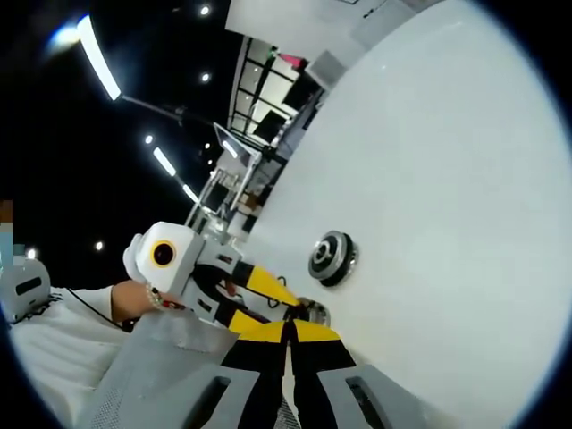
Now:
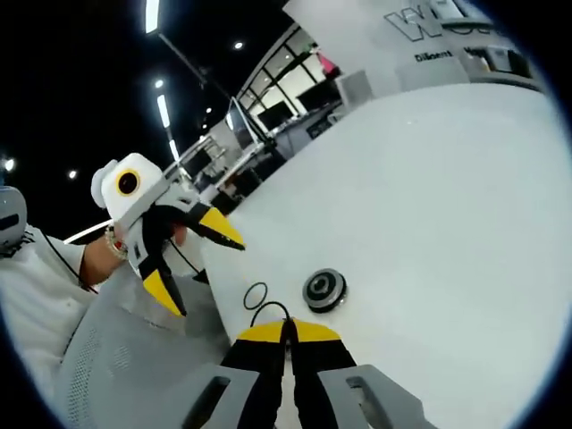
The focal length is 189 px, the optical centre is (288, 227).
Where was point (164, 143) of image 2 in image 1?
[178, 190]
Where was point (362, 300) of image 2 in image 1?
[375, 254]
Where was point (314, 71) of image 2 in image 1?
[286, 72]
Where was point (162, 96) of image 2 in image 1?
[157, 149]
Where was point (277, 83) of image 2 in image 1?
[259, 97]
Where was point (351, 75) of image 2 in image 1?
[317, 59]
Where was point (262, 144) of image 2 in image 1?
[259, 153]
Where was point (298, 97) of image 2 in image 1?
[283, 102]
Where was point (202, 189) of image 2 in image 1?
[230, 219]
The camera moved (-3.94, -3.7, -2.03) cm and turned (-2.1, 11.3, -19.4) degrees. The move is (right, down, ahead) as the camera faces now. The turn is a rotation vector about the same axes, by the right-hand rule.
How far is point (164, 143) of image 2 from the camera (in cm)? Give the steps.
Match in image 1: (178, 190)
Lens distortion: too large to triangulate
Estimated depth ~ 360.5 cm
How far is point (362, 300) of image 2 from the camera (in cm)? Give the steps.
Match in image 1: (375, 254)
Lens distortion: too large to triangulate
Estimated depth ~ 15.4 cm
